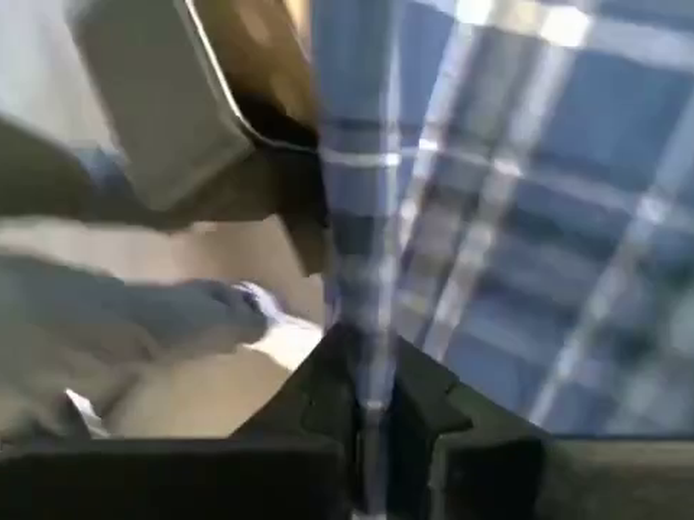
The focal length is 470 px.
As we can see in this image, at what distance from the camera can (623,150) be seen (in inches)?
4.52

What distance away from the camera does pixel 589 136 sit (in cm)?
11.6

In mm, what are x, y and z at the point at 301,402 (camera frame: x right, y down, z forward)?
(-7, 20, 67)

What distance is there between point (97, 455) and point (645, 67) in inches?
5.01

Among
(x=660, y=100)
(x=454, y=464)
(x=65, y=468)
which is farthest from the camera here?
(x=660, y=100)

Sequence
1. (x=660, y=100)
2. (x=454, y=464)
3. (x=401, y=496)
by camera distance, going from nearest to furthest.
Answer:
(x=454, y=464), (x=401, y=496), (x=660, y=100)

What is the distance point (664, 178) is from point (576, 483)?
0.334ft

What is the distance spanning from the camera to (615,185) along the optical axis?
117mm

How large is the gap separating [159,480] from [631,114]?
0.400 feet

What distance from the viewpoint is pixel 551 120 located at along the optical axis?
0.117 meters

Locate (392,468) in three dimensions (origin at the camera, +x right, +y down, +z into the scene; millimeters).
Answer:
(7, 35, 79)

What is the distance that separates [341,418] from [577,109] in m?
0.095

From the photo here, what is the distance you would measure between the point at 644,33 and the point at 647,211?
4.0 cm

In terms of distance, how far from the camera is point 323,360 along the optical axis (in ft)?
0.269

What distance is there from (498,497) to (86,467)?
0.036 meters

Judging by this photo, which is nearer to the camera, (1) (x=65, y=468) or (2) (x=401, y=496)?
(1) (x=65, y=468)

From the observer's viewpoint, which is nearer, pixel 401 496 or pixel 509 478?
pixel 509 478

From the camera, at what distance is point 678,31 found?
10.6 centimetres

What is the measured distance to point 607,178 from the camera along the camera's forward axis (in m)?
0.117

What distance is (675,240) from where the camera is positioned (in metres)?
0.116

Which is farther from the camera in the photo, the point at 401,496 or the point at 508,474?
the point at 401,496

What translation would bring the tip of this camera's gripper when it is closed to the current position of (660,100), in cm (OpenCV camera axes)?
(6.7, -5.5, 0.0)

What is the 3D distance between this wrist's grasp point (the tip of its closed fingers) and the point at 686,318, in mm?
79

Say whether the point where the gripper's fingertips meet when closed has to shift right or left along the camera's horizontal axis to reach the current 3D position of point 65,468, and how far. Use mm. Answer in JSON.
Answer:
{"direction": "left", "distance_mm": 24}

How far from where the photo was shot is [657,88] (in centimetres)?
10.9

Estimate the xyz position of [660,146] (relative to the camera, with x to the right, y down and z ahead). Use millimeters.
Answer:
(72, -26, 112)
